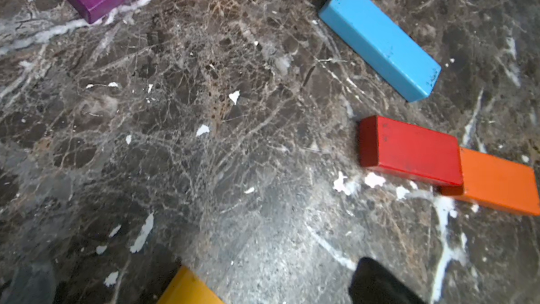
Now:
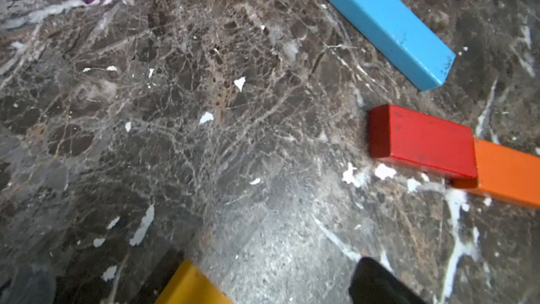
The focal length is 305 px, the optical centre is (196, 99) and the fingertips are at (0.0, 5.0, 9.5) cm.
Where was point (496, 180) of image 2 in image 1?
[481, 187]
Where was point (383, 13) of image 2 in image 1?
[369, 27]
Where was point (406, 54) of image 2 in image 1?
[393, 67]
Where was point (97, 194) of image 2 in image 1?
[100, 204]
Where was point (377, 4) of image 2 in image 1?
[364, 19]
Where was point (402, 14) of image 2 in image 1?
[388, 28]
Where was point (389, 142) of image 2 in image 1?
[377, 152]
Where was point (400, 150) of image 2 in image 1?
[387, 159]
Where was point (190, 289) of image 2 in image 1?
[187, 292]
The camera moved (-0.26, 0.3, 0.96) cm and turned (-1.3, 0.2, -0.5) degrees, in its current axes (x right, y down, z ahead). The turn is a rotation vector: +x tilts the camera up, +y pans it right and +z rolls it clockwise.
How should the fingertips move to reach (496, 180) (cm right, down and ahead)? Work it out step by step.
In image 1: (481, 187)
Lens distortion: small
Corrected for the turn = (481, 187) rotated by (1.3, -0.2, 0.5) degrees = (476, 182)
Shift in x = 476 - 496 = -20 px
Pixels from centre = 476 - 196 = 280 px
Depth = (focal length · move right - pixels from centre · move ahead) / shift = (305 · (-0.26) - 280 · 0.96) / (-20) = (-79.3 - 268.8) / (-20) = -348.1 / (-20) = 17.4 cm
Right of the camera ≈ 17.2 cm
Down from the camera ≈ 4.4 cm
From the fingertips = (right, down, depth) - fingertips = (17.2, 4.4, 17.4) - (0.0, 5.0, 9.5) = (17.2, -0.6, 7.9) cm
Would the fingertips close on that exact spot? no
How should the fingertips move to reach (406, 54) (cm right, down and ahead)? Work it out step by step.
In image 1: (393, 67)
Lens distortion: small
Corrected for the turn = (393, 67) rotated by (1.3, -0.2, 0.5) degrees = (392, 62)
Shift in x = 392 - 406 = -14 px
Pixels from centre = 392 - 196 = 196 px
Depth = (focal length · move right - pixels from centre · move ahead) / shift = (305 · (-0.26) - 196 · 0.96) / (-14) = (-79.3 - 188.16) / (-14) = -267.46 / (-14) = 19.1 cm
Right of the camera ≈ 13.2 cm
Down from the camera ≈ -2.6 cm
From the fingertips = (right, down, depth) - fingertips = (13.2, -2.6, 19.1) - (0.0, 5.0, 9.5) = (13.2, -7.6, 9.6) cm
Would the fingertips close on that exact spot? no
